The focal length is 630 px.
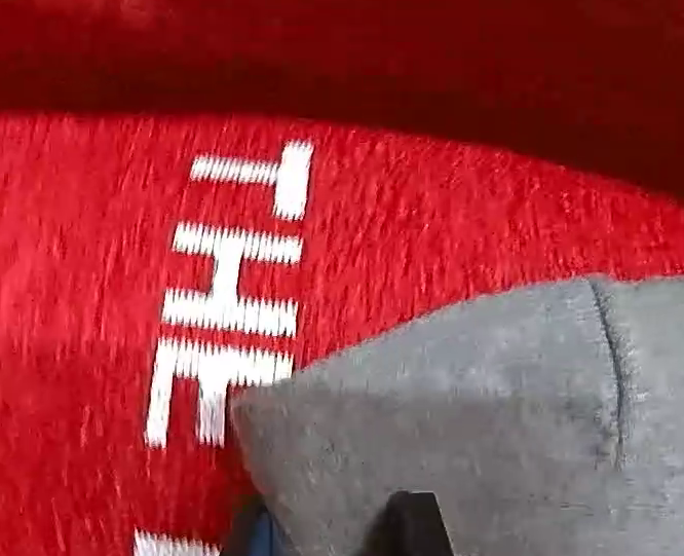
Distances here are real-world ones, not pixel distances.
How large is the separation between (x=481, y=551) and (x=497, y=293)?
0.062 metres

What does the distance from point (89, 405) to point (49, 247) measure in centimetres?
4.2

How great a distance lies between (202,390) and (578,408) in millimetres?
88

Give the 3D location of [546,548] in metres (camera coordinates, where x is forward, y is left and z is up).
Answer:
(0.126, -0.046, -0.059)

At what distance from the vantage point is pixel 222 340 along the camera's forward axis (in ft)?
0.466

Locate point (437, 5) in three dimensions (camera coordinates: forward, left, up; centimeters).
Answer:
(12.8, -2.0, 5.9)

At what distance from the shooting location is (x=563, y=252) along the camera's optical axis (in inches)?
6.51

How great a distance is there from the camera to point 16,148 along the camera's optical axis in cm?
15.7

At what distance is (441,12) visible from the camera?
129mm

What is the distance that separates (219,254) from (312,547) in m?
0.071

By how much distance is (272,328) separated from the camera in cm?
14.5

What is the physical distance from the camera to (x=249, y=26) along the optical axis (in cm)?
13.8

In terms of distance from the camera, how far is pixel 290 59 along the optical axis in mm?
148

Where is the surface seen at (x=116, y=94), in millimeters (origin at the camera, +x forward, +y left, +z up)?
(159, 60, 51)

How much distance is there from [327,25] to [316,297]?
64 millimetres

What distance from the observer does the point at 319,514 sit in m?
0.125

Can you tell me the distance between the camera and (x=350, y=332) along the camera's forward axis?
0.148 metres

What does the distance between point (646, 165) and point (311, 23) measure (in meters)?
0.104
